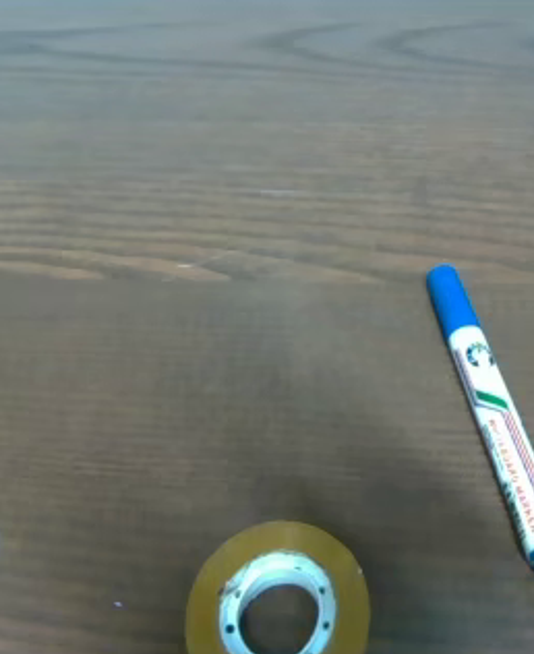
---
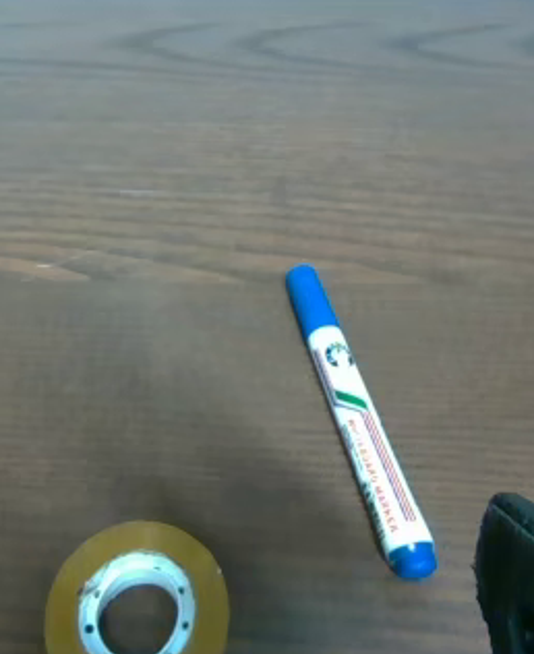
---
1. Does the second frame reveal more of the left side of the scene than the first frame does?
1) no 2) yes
1
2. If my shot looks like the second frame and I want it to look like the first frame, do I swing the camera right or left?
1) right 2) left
2
